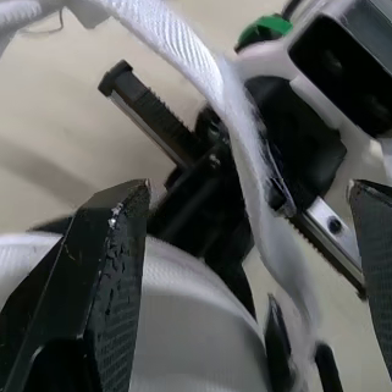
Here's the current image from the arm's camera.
In terms of distance to the camera, which is greater: the spot at pixel <214, 183> or the spot at pixel <335, 17>?
The spot at pixel <214, 183>.

Which one is closer up, the spot at pixel <391, 19> or the spot at pixel <130, 286>?
The spot at pixel <130, 286>.

For this image, determine the depth of the spot at pixel <257, 182>. In mm, please.
107 mm.

distance the spot at pixel <335, 17> and the spot at pixel <326, 127>
In mm, please.
50 mm.

If you stretched a string from the spot at pixel <130, 286> straight to the spot at pixel <391, 19>, how long would it be (mm)?
87 mm.

Tell me the distance between the camera and the spot at pixel <70, 259>. In mm, please.
70 mm.

What's the distance to the spot at pixel <326, 127> from the camera position (mm)?
159 mm.

